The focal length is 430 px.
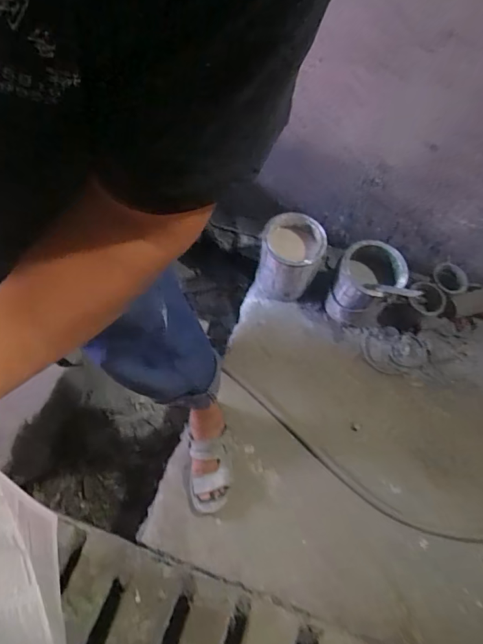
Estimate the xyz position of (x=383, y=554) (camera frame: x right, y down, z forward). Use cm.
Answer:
(35.8, 58.6, 107.1)

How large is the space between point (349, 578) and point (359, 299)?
0.704 meters

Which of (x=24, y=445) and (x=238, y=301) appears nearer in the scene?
(x=24, y=445)

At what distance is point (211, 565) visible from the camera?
39.63 inches

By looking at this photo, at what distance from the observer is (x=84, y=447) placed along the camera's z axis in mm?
1357

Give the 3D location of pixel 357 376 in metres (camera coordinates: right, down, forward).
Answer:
(0.352, 0.164, 1.288)

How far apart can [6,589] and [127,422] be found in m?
0.970

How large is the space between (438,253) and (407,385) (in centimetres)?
41.0

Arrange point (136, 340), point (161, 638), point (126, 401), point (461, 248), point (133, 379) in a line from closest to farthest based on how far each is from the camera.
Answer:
1. point (136, 340)
2. point (133, 379)
3. point (161, 638)
4. point (461, 248)
5. point (126, 401)

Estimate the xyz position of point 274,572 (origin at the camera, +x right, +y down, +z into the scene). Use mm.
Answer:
(79, 601, 1021)

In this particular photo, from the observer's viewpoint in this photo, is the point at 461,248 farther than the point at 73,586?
Yes

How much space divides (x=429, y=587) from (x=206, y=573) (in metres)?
0.550

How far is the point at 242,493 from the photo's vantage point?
108.0cm

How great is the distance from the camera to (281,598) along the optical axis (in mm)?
997

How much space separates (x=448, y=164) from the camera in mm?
1051

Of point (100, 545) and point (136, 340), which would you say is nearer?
point (136, 340)

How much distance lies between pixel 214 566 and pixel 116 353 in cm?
66.7

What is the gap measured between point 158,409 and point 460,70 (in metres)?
1.208

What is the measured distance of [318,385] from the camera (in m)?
1.270

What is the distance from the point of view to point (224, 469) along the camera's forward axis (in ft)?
3.388

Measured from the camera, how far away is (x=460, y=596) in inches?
41.52

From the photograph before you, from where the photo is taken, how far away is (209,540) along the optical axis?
102.9 centimetres

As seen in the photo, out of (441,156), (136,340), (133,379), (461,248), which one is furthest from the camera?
(461,248)
